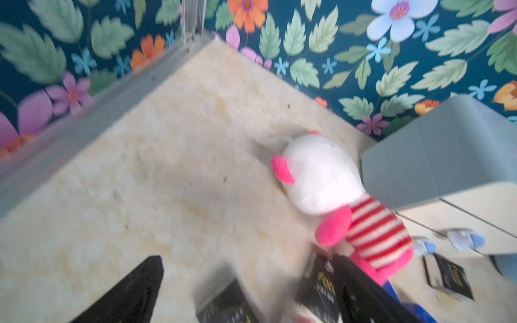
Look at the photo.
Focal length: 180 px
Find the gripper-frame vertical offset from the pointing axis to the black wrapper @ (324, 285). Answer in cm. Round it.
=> Down: 13 cm.
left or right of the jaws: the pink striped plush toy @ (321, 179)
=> Right.
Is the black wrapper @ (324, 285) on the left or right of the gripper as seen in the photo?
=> Right.
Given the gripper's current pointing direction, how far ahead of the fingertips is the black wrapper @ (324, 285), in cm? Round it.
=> 6 cm.
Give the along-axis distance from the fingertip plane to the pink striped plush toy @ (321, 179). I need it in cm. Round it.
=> 12 cm.
